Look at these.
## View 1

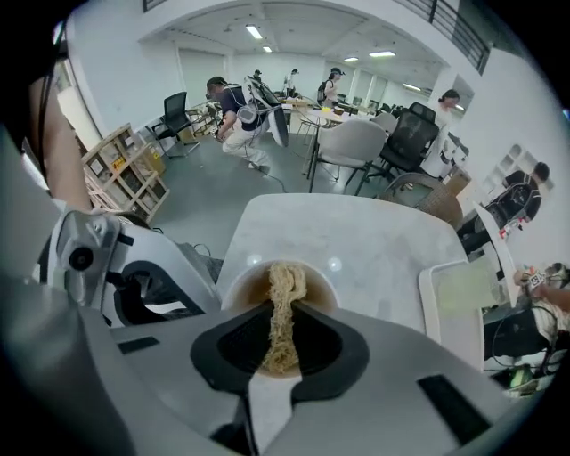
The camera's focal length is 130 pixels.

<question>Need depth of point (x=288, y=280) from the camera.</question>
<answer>Around 10.5cm.</answer>
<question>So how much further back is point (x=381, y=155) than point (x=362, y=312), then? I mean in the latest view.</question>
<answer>Around 103.6cm.</answer>
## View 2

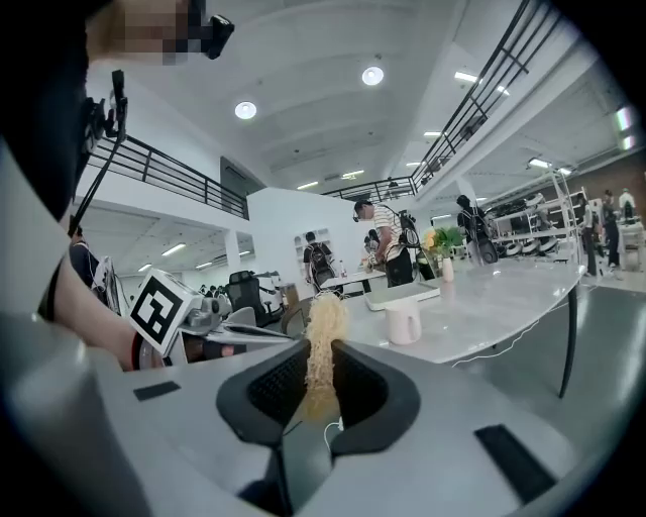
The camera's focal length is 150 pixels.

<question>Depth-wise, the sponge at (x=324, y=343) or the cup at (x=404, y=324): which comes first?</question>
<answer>The sponge.</answer>
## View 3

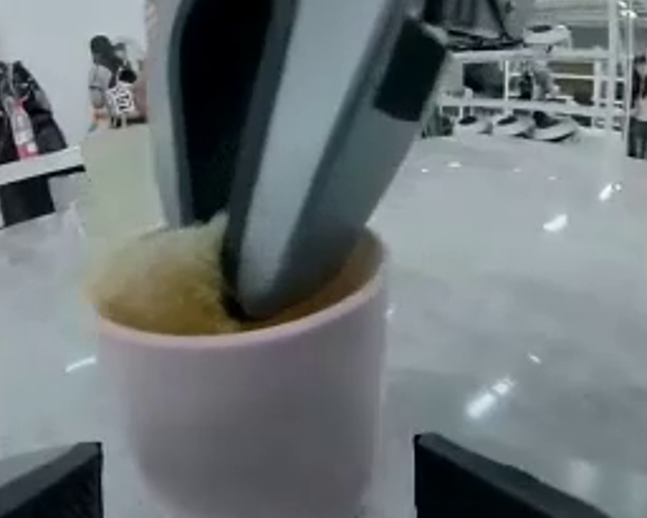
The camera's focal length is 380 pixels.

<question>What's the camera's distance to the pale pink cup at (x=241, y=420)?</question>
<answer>Around 7.7cm.</answer>
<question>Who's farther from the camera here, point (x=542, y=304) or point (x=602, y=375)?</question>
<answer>Point (x=542, y=304).</answer>
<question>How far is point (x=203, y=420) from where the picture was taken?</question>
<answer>Around 7.6cm.</answer>
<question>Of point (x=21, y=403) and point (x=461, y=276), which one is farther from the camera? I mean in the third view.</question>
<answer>Point (x=461, y=276).</answer>
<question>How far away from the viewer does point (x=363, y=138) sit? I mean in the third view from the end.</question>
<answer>Around 64.4cm.</answer>
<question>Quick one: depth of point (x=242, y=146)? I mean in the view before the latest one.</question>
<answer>Around 430.1cm.</answer>
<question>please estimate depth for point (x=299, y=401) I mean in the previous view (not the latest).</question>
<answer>Around 8.8cm.</answer>
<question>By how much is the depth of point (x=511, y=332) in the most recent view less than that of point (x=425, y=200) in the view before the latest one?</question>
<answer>397.8cm.</answer>
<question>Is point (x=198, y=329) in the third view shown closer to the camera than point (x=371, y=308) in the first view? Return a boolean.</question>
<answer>True</answer>
